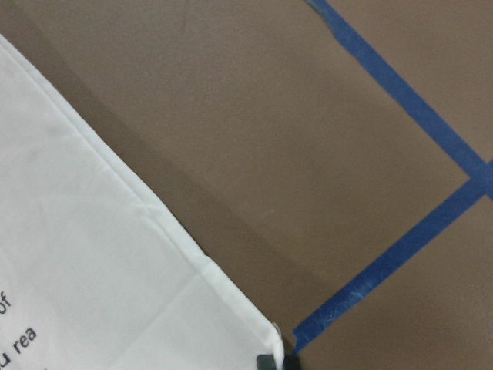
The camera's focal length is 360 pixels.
The vector from point [259, 92] to the table at [270, 116] has a length of 0.014 metres.
Relative to the camera, point [68, 124] sits at a depth of 0.199 metres.
From the look of it, point [229, 34] is 0.193 metres from the camera.
Point [362, 222] sits 0.178 metres from the camera.
The camera sees the table at [270, 116] at a depth of 0.188 metres.
Point [68, 124] lies at a distance from point [230, 63] of about 0.096 metres.
